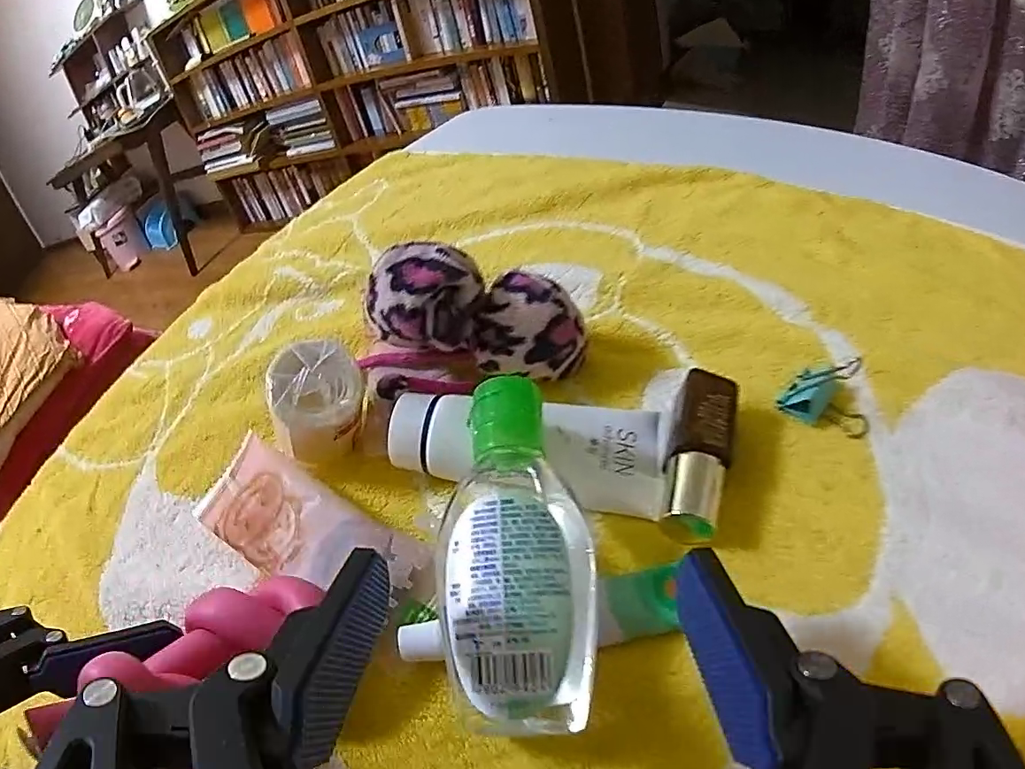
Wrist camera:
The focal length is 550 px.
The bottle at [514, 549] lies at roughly 133 millimetres from the camera.
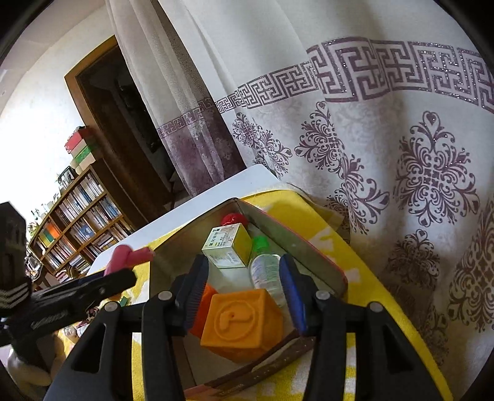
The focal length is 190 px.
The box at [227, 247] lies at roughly 234 millimetres from the camera.
